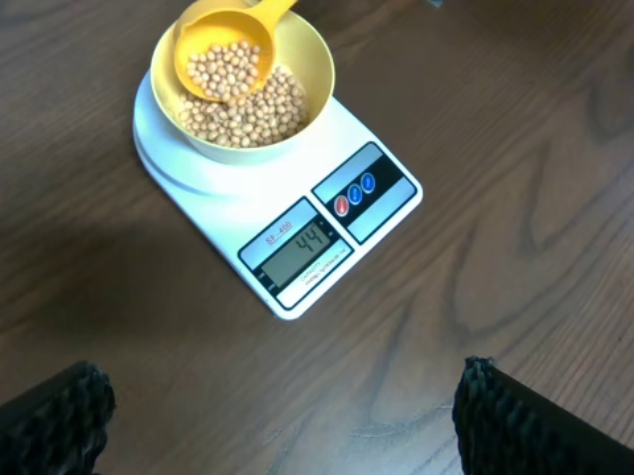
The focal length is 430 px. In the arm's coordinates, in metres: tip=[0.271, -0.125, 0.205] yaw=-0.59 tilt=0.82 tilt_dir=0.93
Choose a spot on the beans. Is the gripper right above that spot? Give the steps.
Beans: pixel (256, 112)
Spot straight below the gripper: (268, 396)
Error right in the image: about -0.015 m
Error up in the image: about 0.192 m
Image right, in the arm's axes = (cos(yaw), sin(yaw)) = (cos(-0.59), sin(-0.59)) = (0.831, -0.556)
Image up, in the arm's axes = (-sin(yaw), cos(yaw)) = (0.556, 0.831)
Move = error right * image right + error up * image up = -0.015 * (0.831, -0.556) + 0.192 * (0.556, 0.831) = (0.094, 0.168) m
Target = tip + move = (0.271, -0.125) + (0.094, 0.168) = (0.365, 0.043) m
Distance to move = sqrt(0.094^2 + 0.168^2) = 0.193 m
Lined up (within 0.02 m)? 0.193 >= 0.02, so no
